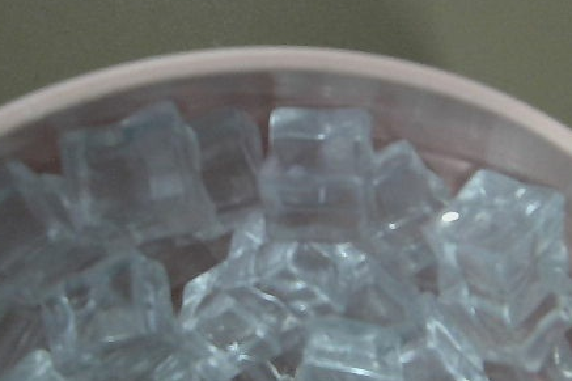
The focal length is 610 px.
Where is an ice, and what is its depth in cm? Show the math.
Location: (314, 178)
Edges: (314, 240), (317, 109)
Size in pixels = sqrt((317 - 314)^2 + (240 - 109)^2) = 131 px
Physical size ≈ 3.0 cm
Distance from the camera = focal length * physical size / size in pixels = 610 * 3.0 / 131 = 14.0 cm
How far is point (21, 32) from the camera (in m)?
0.18
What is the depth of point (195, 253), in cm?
15.1
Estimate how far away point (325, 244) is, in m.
0.14
